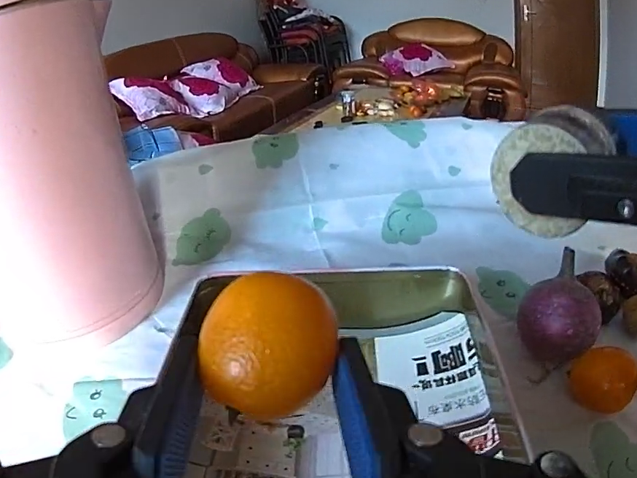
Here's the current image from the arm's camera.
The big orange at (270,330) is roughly 3 centimetres across.
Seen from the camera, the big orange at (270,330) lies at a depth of 10 centimetres.
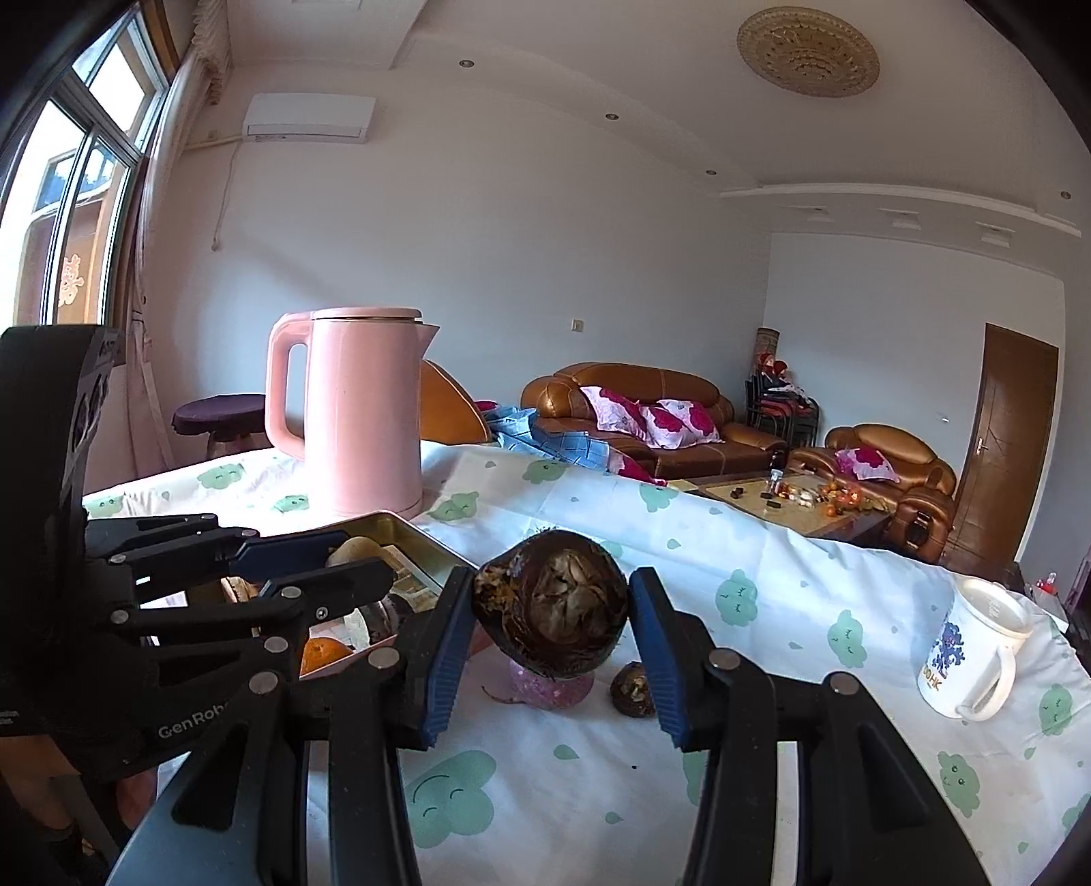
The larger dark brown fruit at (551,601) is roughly 4 centimetres across.
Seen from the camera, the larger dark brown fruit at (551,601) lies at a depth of 10 centimetres.
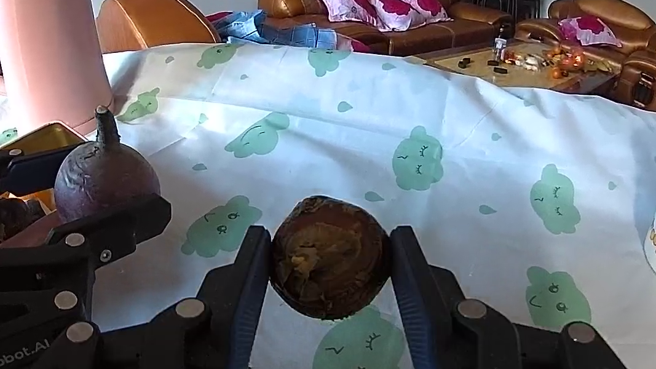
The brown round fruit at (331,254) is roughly 4 centimetres across.
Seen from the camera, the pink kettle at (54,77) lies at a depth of 32 centimetres.
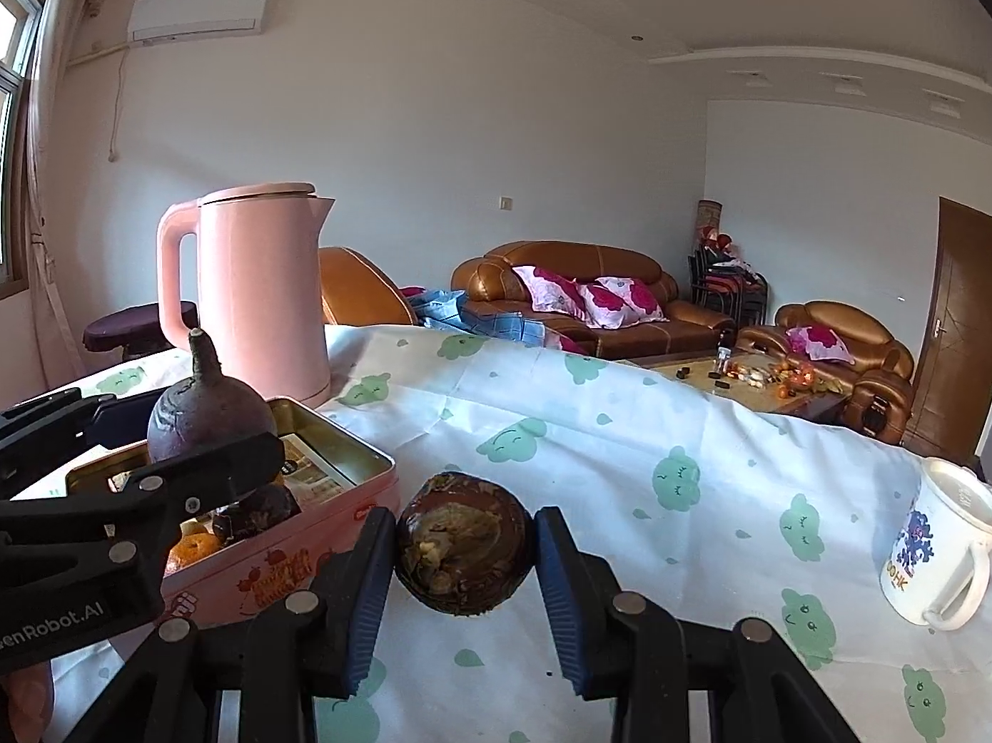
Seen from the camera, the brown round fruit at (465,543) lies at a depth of 11 centimetres.
